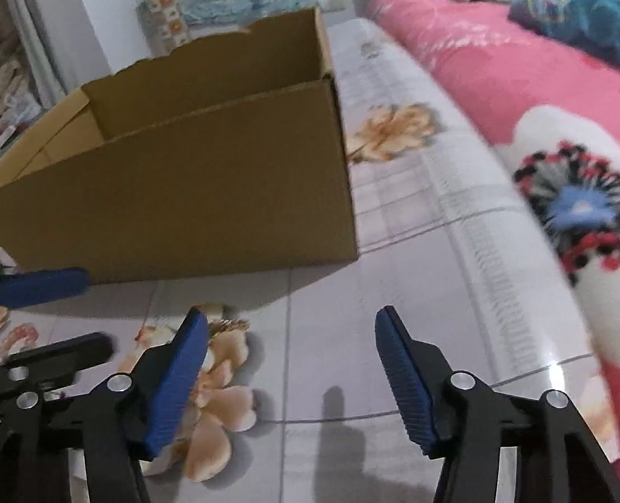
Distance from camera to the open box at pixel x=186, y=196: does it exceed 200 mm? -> no
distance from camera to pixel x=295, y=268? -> Roughly 209 mm from the viewpoint.
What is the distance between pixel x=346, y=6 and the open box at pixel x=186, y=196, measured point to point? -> About 2094 mm apart.
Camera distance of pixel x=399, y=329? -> I'd say 106 mm.
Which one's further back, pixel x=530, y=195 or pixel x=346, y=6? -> Pixel x=346, y=6 is the farther one.
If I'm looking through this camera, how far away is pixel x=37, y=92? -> I'd say 1267 mm.
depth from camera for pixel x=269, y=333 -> The depth is 183 mm.
